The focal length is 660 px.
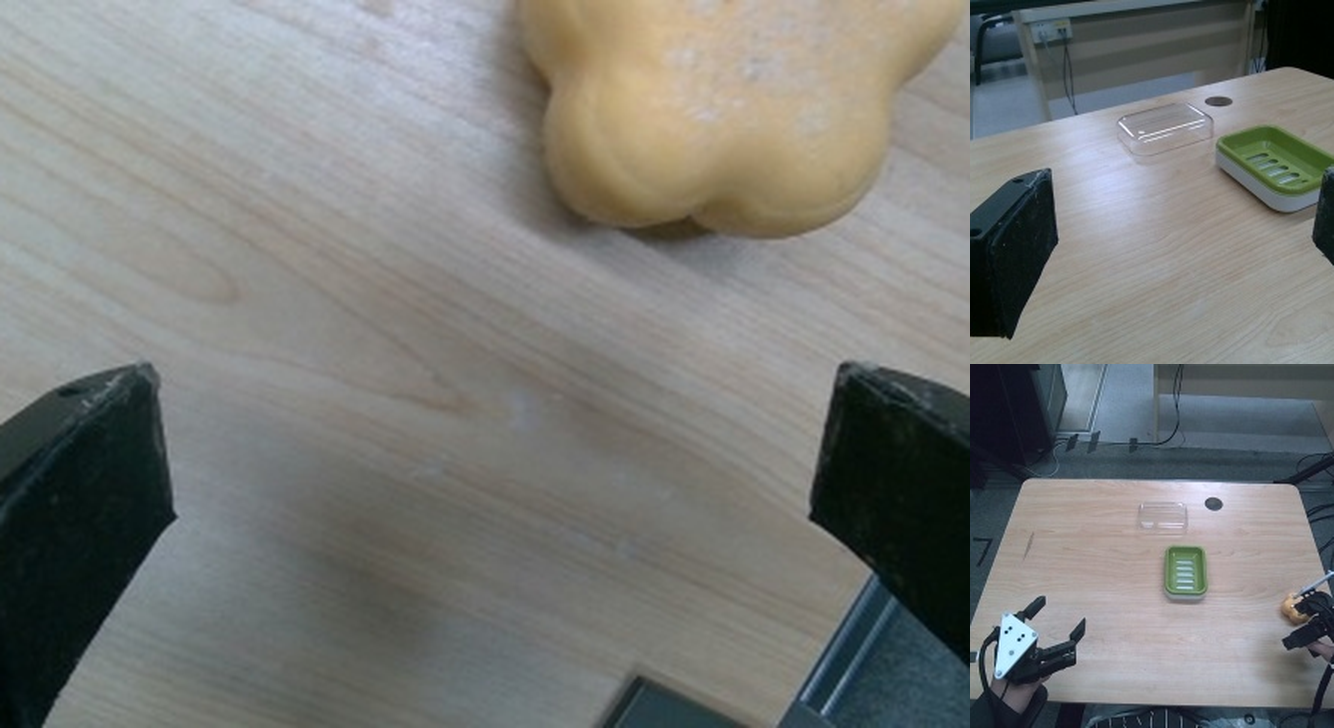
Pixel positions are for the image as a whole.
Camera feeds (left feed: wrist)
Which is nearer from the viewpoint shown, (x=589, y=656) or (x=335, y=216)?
(x=335, y=216)

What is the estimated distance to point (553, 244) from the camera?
0.130 meters

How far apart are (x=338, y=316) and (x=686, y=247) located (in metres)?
0.071

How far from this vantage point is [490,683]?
0.147m

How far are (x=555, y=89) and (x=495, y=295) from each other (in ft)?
0.133

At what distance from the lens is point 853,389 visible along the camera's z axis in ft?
0.273

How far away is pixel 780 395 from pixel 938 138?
0.195 ft

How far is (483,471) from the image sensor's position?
137 millimetres

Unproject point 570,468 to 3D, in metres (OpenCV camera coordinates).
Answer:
(0.018, 0.022, 0.140)

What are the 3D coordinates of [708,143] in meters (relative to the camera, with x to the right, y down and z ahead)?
(0.032, -0.031, 0.095)

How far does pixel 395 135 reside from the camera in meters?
0.123

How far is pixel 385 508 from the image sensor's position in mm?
137

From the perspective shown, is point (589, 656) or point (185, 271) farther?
point (589, 656)

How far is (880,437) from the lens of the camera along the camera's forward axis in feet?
0.261

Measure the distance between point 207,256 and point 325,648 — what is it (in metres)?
0.086

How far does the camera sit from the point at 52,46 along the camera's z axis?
113mm
